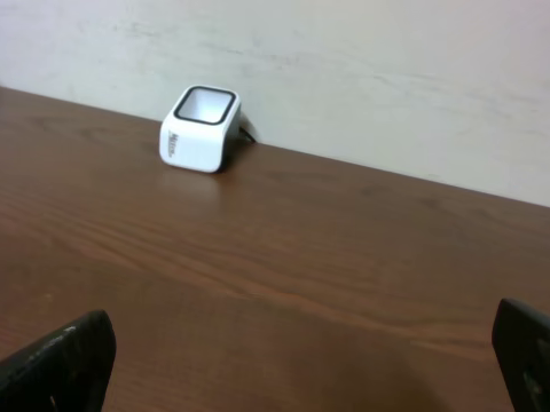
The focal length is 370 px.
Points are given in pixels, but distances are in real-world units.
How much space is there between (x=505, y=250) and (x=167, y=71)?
57.2 centimetres

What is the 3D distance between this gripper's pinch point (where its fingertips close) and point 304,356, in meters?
0.211

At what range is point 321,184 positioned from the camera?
537 millimetres

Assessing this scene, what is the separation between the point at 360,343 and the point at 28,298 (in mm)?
271

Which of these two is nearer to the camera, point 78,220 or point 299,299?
point 299,299

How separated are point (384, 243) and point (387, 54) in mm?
281

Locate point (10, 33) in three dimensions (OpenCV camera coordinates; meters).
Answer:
(-0.459, -0.301, 0.670)

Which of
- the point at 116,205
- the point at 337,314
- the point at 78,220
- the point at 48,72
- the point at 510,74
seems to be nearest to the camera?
the point at 337,314

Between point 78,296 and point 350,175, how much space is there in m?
0.400

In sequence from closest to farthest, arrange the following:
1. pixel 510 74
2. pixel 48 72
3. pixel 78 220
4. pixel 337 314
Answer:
pixel 337 314, pixel 78 220, pixel 510 74, pixel 48 72

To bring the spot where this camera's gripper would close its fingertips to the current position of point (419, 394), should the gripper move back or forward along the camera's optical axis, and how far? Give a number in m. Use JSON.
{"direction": "forward", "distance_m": 0.175}

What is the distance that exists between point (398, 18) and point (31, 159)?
52.7cm

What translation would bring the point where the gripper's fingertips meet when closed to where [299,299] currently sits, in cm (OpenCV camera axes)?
(1.8, 5.1, 24.5)

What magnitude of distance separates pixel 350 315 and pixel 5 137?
0.534 metres

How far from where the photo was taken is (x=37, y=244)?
0.363 meters

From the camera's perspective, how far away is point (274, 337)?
302mm

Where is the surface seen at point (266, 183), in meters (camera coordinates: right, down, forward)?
(-0.011, -0.031, 0.521)

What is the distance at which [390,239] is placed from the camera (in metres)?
0.438

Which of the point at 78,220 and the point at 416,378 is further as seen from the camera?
the point at 78,220

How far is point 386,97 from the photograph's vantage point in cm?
55.3

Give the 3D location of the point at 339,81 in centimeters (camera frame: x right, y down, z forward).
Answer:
(9.9, -18.9, 56.0)

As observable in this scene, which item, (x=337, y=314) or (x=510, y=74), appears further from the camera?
(x=510, y=74)

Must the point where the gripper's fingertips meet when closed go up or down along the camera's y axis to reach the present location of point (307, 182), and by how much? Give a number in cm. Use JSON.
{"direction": "up", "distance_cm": 6.8}

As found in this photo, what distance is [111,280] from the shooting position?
1.098 feet

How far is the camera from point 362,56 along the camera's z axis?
21.06 inches

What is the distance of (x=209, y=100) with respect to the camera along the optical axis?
0.550 m

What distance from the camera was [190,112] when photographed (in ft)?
1.747
